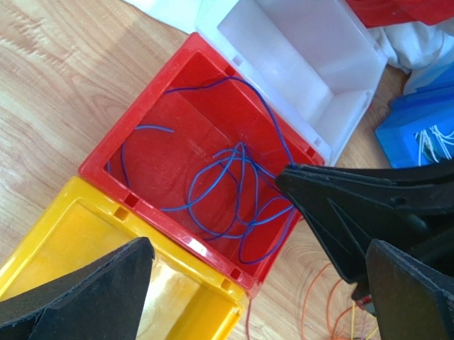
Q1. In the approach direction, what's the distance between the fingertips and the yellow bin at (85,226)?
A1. around 92 millimeters

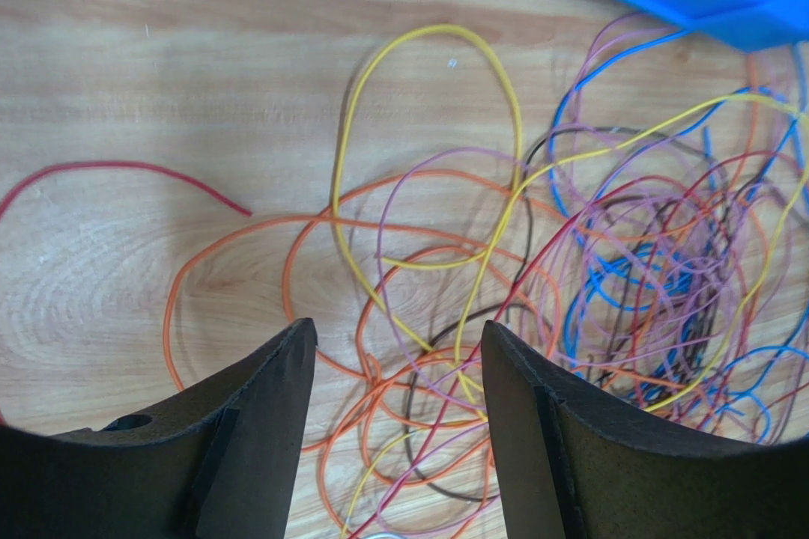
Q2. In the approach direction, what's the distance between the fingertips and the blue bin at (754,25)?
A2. around 127 millimeters

